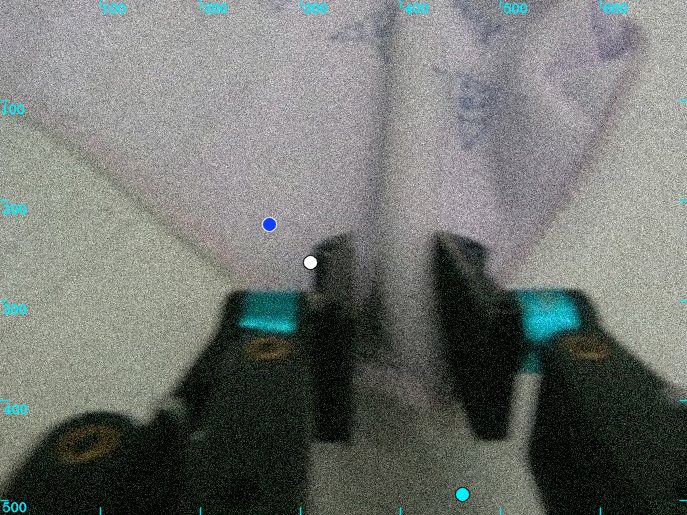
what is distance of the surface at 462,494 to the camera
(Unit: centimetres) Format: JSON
{"value_cm": 9.2}
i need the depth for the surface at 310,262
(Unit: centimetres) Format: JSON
{"value_cm": 10.8}
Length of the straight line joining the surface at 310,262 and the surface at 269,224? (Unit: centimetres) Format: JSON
{"value_cm": 1.4}
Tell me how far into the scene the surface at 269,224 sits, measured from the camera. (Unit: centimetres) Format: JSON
{"value_cm": 11.3}
